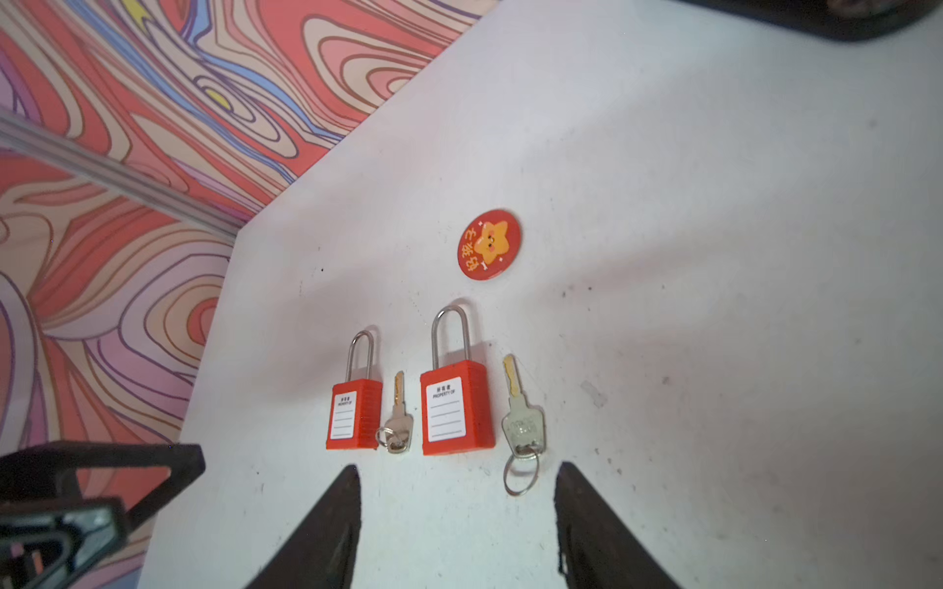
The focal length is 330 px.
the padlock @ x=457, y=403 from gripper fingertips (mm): 94
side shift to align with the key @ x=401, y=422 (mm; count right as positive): -34
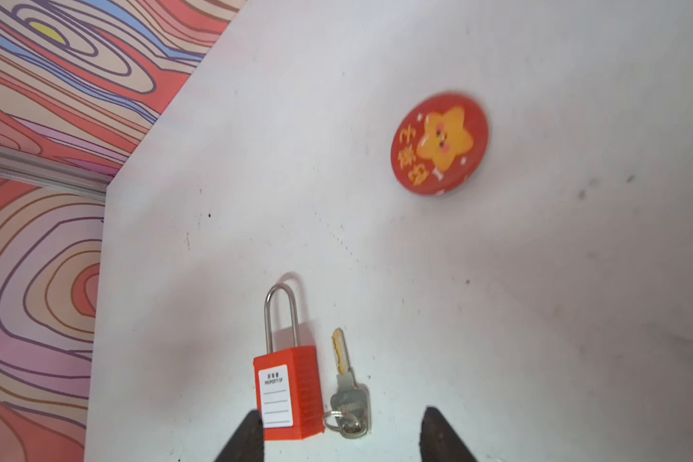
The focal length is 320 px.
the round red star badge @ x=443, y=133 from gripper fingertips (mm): 131
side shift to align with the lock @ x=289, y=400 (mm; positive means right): -25
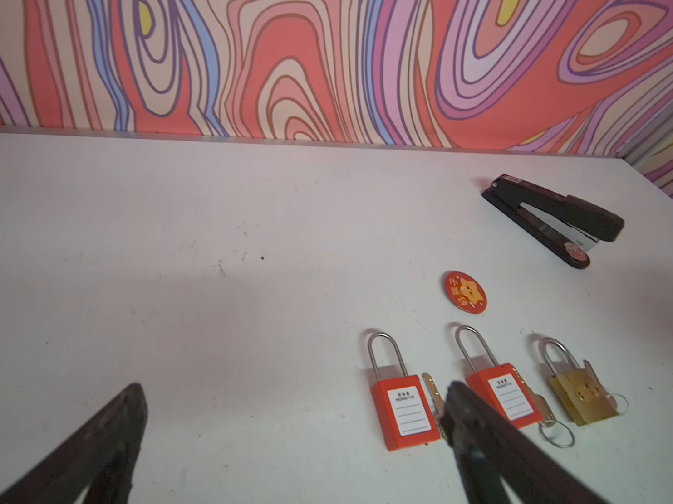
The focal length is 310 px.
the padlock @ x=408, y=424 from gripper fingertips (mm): 194
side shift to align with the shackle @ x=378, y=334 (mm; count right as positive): 84
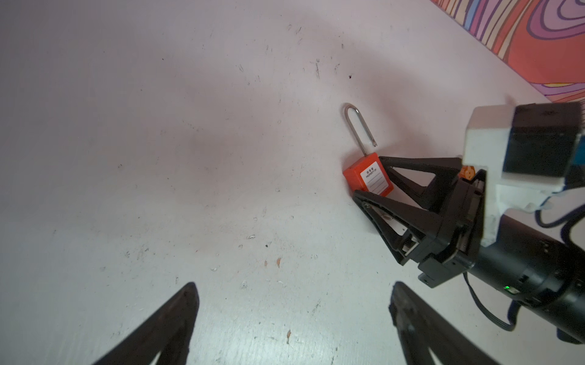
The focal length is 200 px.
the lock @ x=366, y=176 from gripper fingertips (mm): 156
